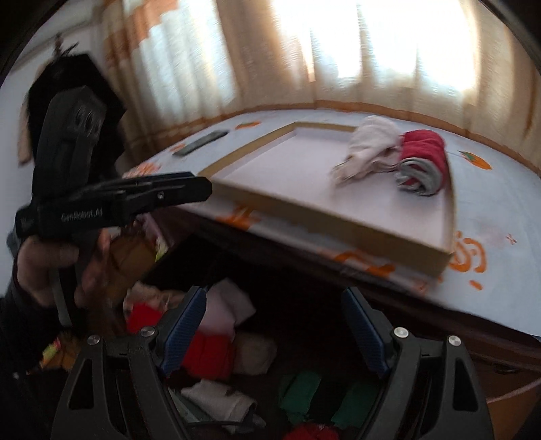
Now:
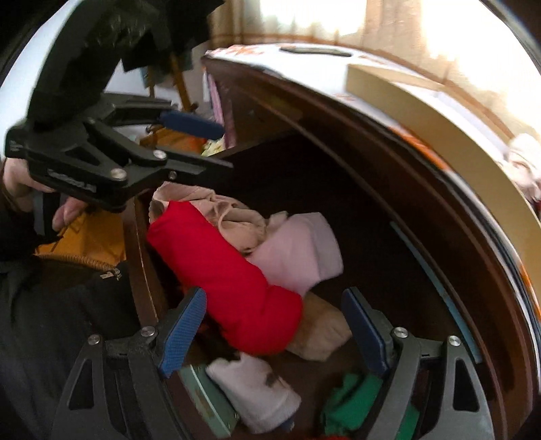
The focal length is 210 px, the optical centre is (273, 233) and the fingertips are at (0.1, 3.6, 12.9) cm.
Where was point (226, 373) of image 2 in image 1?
[193, 391]
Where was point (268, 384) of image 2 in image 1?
[227, 395]
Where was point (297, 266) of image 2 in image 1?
[219, 317]
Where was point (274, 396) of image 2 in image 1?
[229, 401]
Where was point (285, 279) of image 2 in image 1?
[214, 328]
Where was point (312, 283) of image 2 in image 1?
[233, 324]
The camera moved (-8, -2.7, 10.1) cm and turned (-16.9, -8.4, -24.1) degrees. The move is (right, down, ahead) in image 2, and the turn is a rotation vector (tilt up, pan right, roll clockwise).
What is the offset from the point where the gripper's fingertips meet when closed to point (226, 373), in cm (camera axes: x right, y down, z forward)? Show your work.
Same point in image 1: (193, 391)
Lens distortion: too large to triangulate
Depth: about 12.0 cm
Right of the camera: about -3.3 cm
Down from the camera: about 9.7 cm
From the fingertips = (right, down, depth) - fingertips = (-3.3, 9.7, 12.0) - (0.1, 3.6, 12.9) = (-3.4, 6.1, -0.9) cm
Between the fingers? no
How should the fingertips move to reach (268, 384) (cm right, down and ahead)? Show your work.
Same point in image 1: (227, 395)
Lens distortion: too large to triangulate
Depth: about 13.6 cm
Right of the camera: about -0.4 cm
Down from the camera: about 12.0 cm
From the fingertips = (right, down, depth) - fingertips = (-0.4, 12.0, 13.6) - (0.1, 3.6, 12.9) = (-0.5, 8.4, 0.7) cm
Between the fingers? no
